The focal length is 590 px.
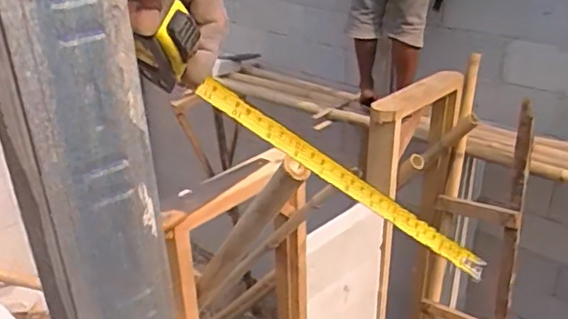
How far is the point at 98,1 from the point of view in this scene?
15.6 centimetres

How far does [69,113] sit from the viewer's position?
0.161 m

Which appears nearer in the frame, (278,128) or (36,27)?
(36,27)

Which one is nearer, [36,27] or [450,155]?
[36,27]

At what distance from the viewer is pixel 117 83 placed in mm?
168

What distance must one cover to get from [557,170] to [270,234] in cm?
107.9

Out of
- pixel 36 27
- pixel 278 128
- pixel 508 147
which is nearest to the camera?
pixel 36 27

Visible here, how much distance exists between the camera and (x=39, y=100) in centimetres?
15.5

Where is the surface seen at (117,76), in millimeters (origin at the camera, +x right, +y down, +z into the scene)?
(-47, -23, 167)

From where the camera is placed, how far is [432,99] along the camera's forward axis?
2.026 m

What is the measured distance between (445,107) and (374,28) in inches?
17.57

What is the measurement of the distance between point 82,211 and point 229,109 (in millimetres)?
257

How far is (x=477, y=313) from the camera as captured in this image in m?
2.247

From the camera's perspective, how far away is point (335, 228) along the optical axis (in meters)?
1.827

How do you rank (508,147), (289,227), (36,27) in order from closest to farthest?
1. (36,27)
2. (289,227)
3. (508,147)

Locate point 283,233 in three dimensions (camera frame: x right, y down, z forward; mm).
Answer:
(-1, 216, 1724)

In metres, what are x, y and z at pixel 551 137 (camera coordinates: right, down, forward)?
(0.993, -0.082, 2.166)

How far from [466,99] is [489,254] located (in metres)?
0.578

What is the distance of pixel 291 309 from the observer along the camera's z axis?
1.916 m

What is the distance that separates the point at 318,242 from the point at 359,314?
0.508 meters

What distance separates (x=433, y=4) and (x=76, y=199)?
2.351m

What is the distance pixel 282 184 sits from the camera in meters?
1.157

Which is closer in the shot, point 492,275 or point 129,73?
point 129,73
